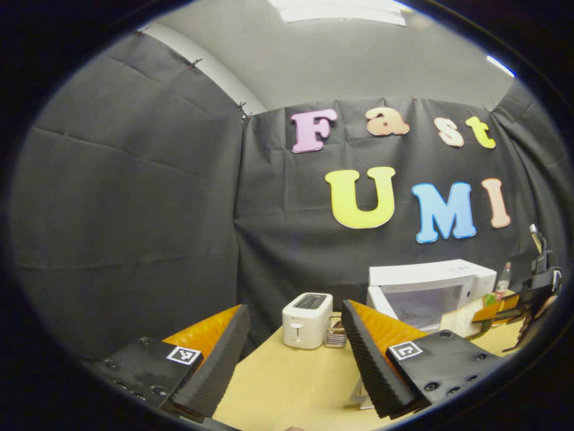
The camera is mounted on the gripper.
**Work out which of the point at (183, 202) and the point at (298, 325) is closer to the camera.
a) the point at (183, 202)
b) the point at (298, 325)**
b)

**Work out which of the point at (127, 227) and the point at (315, 179) is closer to the camera.
a) the point at (315, 179)
b) the point at (127, 227)**
b)

**Work out which of the point at (338, 249) and the point at (337, 140) is closer to the camera.
a) the point at (337, 140)
b) the point at (338, 249)**
b)

**Check: the point at (229, 303) nearer than 600 mm to camera?
a) Yes
b) No**
b)

